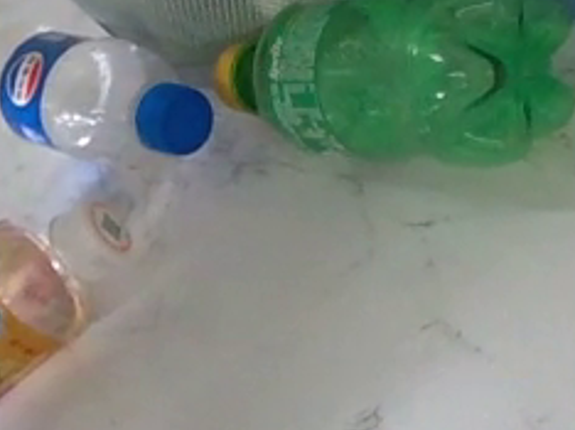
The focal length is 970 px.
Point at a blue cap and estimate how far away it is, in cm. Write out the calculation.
Position in the image: (175, 119)
Opposite edges: (135, 111), (212, 127)
Span in pixels = sqrt((212 - 135)^2 + (127 - 111)^2) = 79 px
Actual span ≈ 3.3 cm
Depth = focal length * actual span / span in pixels = 970 * 3.3 / 79 = 40.5 cm
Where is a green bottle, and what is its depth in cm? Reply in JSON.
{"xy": [389, 72], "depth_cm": 31.1}
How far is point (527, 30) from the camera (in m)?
0.299
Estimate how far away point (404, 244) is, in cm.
33.8
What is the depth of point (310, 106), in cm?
33.6
